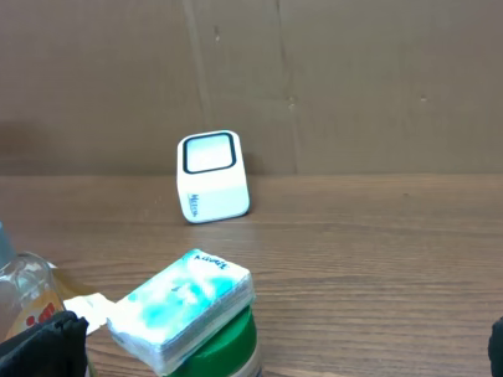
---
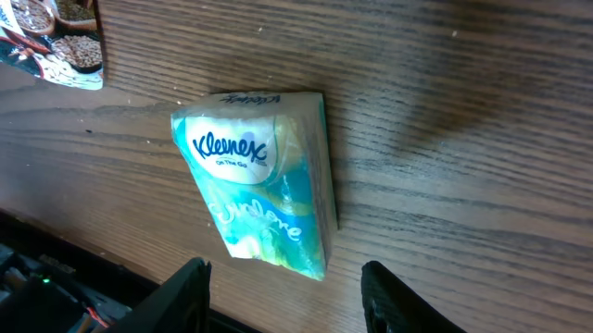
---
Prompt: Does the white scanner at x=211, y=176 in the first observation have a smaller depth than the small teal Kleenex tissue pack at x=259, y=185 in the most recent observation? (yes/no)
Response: No

